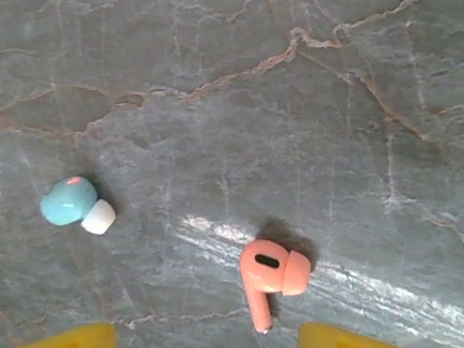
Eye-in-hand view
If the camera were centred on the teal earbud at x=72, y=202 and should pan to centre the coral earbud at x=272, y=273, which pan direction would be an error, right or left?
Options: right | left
left
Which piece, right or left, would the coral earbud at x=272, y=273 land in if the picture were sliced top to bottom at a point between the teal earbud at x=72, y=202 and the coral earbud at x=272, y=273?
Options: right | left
right
